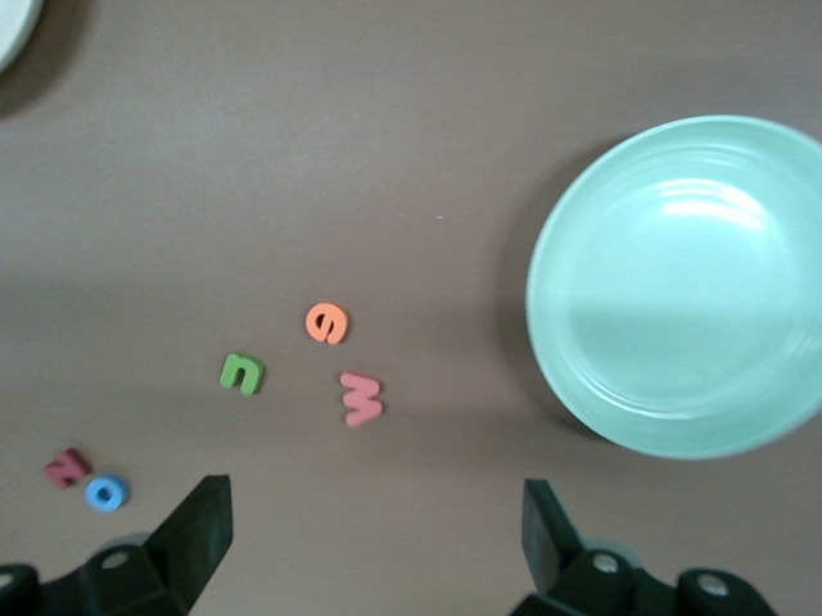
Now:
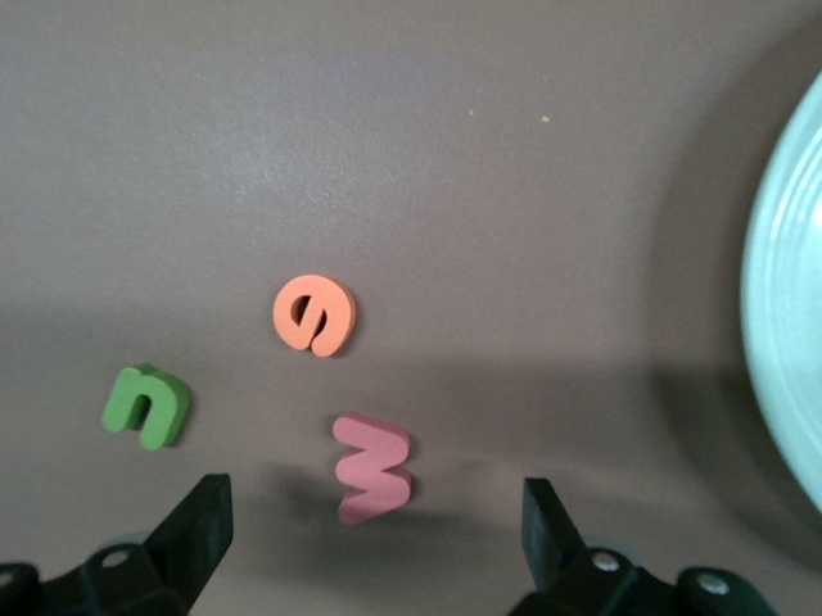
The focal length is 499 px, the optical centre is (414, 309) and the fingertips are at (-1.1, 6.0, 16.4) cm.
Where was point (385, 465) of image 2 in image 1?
[367, 396]
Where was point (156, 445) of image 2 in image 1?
[249, 393]
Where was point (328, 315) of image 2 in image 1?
[334, 323]
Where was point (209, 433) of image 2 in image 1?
[275, 385]
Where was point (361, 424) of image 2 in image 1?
[354, 376]
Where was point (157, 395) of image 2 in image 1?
[248, 368]
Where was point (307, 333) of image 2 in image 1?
[324, 332]
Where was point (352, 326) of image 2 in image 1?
[347, 329]
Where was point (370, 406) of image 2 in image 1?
[358, 367]
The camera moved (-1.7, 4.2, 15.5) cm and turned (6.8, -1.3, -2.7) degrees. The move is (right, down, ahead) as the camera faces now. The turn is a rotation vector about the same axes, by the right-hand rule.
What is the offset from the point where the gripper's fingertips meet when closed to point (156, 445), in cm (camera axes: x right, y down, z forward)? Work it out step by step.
Match in image 1: (249, 393)
Lens distortion: small
With the camera's turn undone = (249, 393) rotated by (-6.8, 1.3, 2.7) degrees = (252, 447)
Parallax in x = 252 - 156 = 96 px
Pixels from centre = 252 - 414 = -162 px
Depth = (focal length · move right - pixels from centre · move ahead) / parallax = (499 · (-1.7) - (-162) · 15.5) / 96 = (-848.3 - (-2511)) / 96 = 1662.7 / 96 = 17.3 cm
Right of the camera ≈ -9.1 cm
Down from the camera ≈ 4.8 cm
From the fingertips = (right, down, depth) - fingertips = (-9.1, 4.8, 17.3) - (-1.1, 6.0, 16.4) = (-8.0, -1.2, 0.9) cm
Would the fingertips close on that exact spot? no
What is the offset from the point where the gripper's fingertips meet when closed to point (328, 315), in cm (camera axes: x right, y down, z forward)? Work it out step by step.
Match in image 1: (334, 323)
Lens distortion: small
With the camera's turn undone = (334, 323) rotated by (-6.8, 1.3, 2.7) degrees = (343, 379)
Parallax in y = 379 - 315 = 64 px
Pixels from centre = 379 - 309 = 70 px
Depth = (focal length · move down - pixels from centre · move ahead) / parallax = (499 · 4.2 - 70 · 15.5) / 64 = (2095.8 - 1085) / 64 = 1010.8 / 64 = 15.8 cm
Right of the camera = (x - centre x) · depth / focal length = (328 - 414) · 15.8 / 499 = -2.7 cm
Down from the camera = (y - centre y) · depth / focal length = (315 - 309) · 15.8 / 499 = 0.2 cm
From the fingertips = (right, down, depth) - fingertips = (-2.7, 0.2, 15.8) - (-1.1, 6.0, 16.4) = (-1.6, -5.8, -0.6) cm
Would the fingertips close on that exact spot? no
